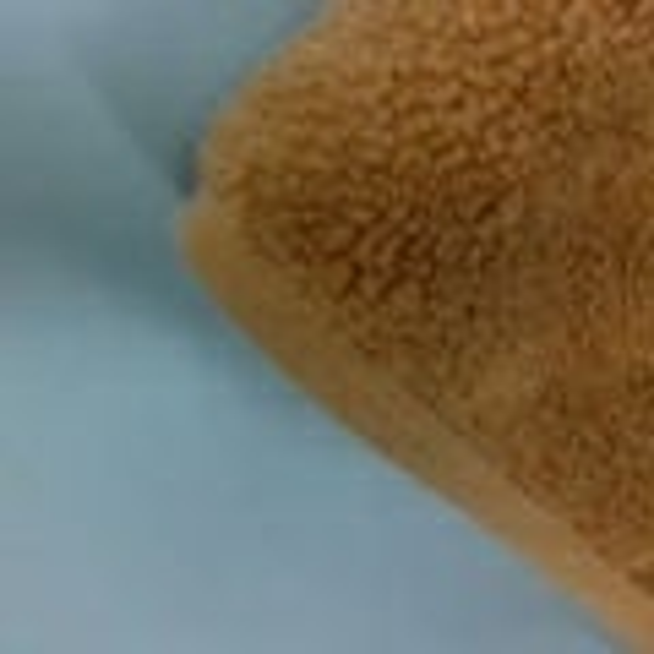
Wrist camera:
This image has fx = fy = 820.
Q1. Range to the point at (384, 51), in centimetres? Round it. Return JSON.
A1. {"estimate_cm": 8}

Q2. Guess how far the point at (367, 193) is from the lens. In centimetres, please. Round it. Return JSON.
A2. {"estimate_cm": 8}

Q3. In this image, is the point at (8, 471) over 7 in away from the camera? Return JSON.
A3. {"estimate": false}

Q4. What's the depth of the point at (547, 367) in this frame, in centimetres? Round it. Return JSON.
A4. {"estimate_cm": 10}

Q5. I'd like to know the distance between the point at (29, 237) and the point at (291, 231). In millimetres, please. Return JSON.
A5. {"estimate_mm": 46}

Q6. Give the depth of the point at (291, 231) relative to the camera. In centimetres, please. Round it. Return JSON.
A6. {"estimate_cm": 8}

